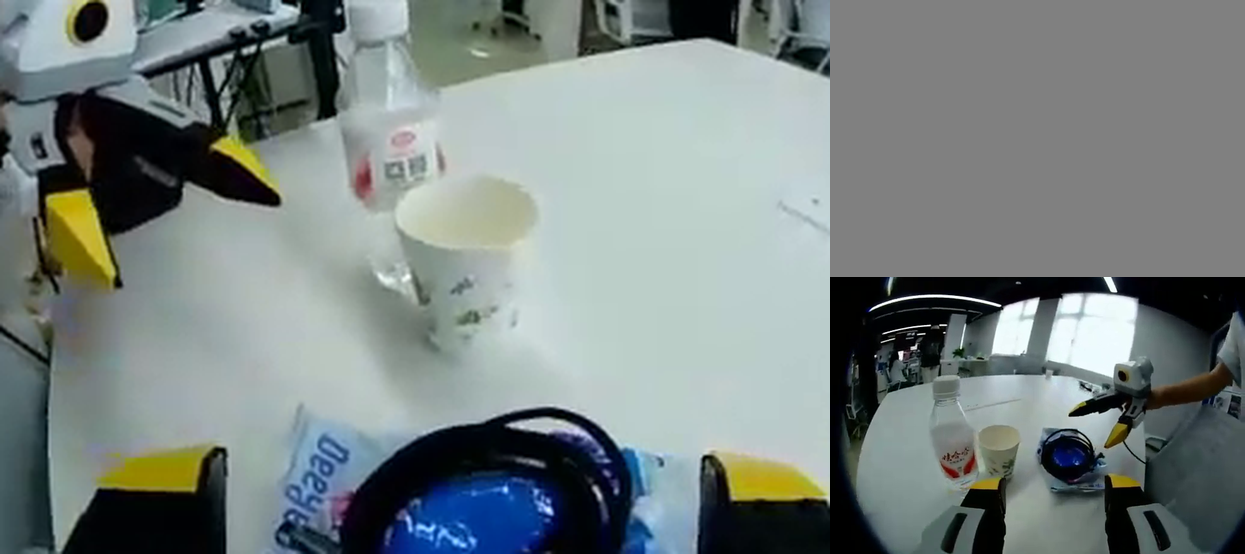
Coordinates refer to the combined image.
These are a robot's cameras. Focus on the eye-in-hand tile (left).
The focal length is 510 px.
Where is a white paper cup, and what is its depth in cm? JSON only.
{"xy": [465, 264], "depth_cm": 22.9}
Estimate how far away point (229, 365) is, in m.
0.277
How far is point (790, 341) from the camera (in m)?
0.258
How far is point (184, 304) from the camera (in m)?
0.325
